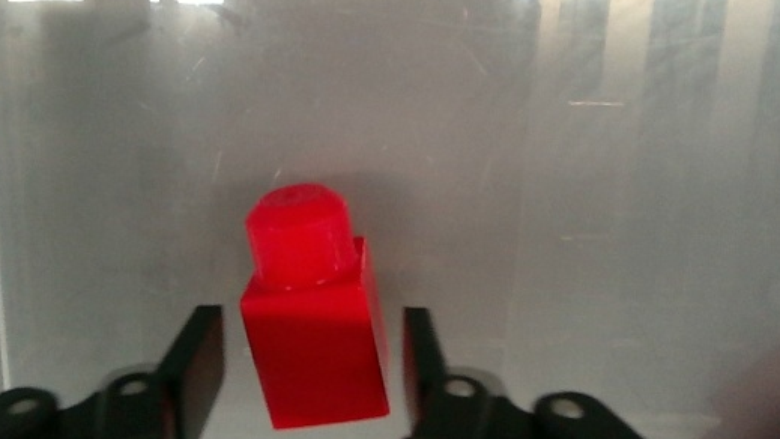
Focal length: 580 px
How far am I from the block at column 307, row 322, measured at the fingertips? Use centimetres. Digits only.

3.4

